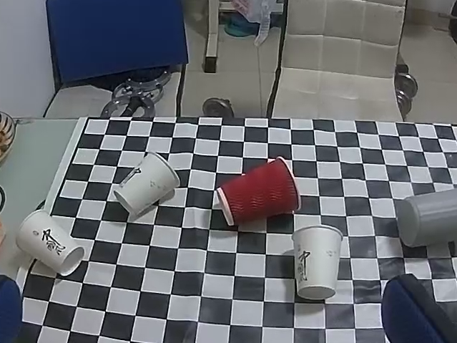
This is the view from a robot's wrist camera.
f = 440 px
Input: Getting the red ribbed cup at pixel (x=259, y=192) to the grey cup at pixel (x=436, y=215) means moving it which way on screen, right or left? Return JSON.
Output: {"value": "right"}
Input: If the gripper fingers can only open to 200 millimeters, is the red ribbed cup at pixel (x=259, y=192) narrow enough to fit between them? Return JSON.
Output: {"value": true}
